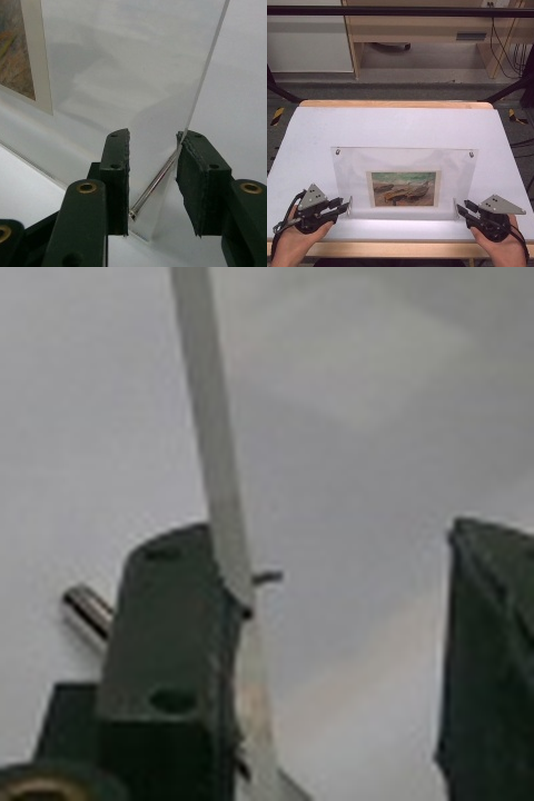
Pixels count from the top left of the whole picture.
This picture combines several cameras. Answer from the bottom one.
**Question:** Need depth of the point at (189, 771) from the camera. (Unit: centimeters) No need to be exact. Digits only.
**Answer:** 8

**Question:** Is the distance from the camera to the point at (72, 552) greater than the distance to the point at (61, 280)?
**Answer:** no

**Question:** I'd like the distance from the camera to the point at (29, 649). (Unit: centimeters) No need to be exact. Digits only.
**Answer:** 17

